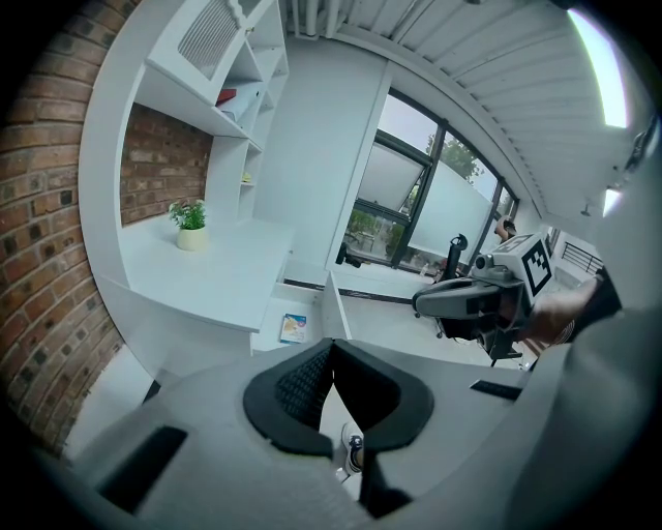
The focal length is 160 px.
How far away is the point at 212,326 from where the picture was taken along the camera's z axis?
28.7 cm

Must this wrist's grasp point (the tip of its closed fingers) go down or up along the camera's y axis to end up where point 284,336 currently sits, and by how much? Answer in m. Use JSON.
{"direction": "down", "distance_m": 0.209}

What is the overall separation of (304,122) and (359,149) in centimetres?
55.3

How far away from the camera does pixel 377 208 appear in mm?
1775

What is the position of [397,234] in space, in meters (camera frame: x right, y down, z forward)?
(0.933, -0.393, 2.037)

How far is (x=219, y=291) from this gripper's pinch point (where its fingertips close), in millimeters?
384

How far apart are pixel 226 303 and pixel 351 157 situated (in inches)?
59.46

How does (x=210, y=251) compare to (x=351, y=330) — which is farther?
(x=351, y=330)

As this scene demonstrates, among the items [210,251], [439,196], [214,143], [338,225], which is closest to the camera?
[210,251]

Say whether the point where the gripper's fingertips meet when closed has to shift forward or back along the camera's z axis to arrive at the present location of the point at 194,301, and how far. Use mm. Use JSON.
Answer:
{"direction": "forward", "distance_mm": 184}

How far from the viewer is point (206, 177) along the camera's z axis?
78.5cm

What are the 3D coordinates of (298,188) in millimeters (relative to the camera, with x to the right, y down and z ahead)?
(-287, -680, 1342)

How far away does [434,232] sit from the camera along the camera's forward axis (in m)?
2.02

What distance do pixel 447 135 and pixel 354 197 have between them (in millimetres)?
1729

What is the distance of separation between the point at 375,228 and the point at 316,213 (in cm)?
87.7

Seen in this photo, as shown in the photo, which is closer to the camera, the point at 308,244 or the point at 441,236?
the point at 308,244

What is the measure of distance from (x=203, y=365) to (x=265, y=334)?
23.2cm

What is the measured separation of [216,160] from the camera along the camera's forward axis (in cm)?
68.1

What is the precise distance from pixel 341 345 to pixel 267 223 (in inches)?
45.37

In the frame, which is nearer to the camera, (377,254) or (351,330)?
(351,330)

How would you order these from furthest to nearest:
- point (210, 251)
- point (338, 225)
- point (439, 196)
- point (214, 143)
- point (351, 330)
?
1. point (439, 196)
2. point (338, 225)
3. point (351, 330)
4. point (214, 143)
5. point (210, 251)

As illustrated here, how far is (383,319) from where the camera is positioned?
167.0 cm

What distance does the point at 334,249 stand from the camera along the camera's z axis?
5.402 feet

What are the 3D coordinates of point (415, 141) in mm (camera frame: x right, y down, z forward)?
(1050, -1499, 1496)

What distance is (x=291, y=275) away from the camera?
1704mm

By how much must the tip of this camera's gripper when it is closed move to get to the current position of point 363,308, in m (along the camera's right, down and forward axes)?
(0.385, 0.483, 1.651)

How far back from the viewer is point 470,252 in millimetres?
2315
